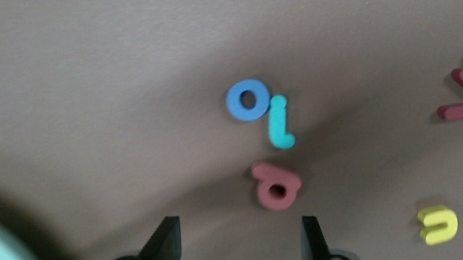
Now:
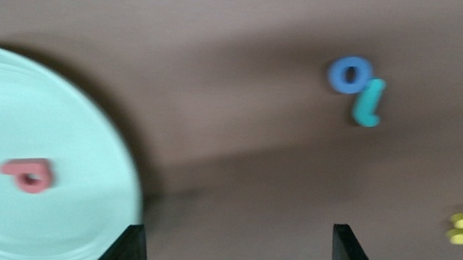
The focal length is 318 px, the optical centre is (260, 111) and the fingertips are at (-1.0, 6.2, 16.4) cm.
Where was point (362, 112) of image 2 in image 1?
[277, 135]
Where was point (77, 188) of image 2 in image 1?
out of view
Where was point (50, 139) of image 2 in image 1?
out of view
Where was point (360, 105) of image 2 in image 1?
[272, 127]
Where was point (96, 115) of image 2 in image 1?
out of view
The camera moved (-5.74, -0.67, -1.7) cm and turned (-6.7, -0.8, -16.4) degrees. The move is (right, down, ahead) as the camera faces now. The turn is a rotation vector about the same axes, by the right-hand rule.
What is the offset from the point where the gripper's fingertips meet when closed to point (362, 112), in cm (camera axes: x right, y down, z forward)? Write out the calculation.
Same point in image 1: (277, 135)
Lens distortion: small
Without the rotation = (277, 135) rotated by (6.7, 0.8, 16.4) degrees = (279, 103)
Disparity in x = 279 − 362 = -83 px
Pixels from centre = 279 − 260 = 19 px
Depth = (focal length × move right − pixels from centre × move ahead) / disparity = (318 × (-5.74) − 19 × (-1.7)) / (-83) = (-1825.32 − (-32.3)) / (-83) = -1793.02 / (-83) = 21.6 cm
Right of the camera = (x − centre x) × depth / focal length = (362 − 260) × 21.6 / 318 = 6.9 cm
Down from the camera = (y − centre y) × depth / focal length = (112 − 111) × 21.6 / 318 = 0.1 cm
From the fingertips = (right, down, depth) − fingertips = (6.9, 0.1, 21.6) − (-1.0, 6.2, 16.4) = (7.9, -6.1, 5.2) cm
Between the fingers? no
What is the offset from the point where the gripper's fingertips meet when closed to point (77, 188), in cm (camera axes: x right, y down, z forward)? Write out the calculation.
Same point in image 1: out of view, so can't triangulate
Estimated depth ≈ 23.0 cm
Right of the camera ≈ -13.4 cm
Down from the camera ≈ 5.6 cm
From the fingertips = (right, down, depth) − fingertips = (-13.4, 5.6, 23.0) − (-1.0, 6.2, 16.4) = (-12.4, -0.6, 6.6) cm
Between the fingers? no
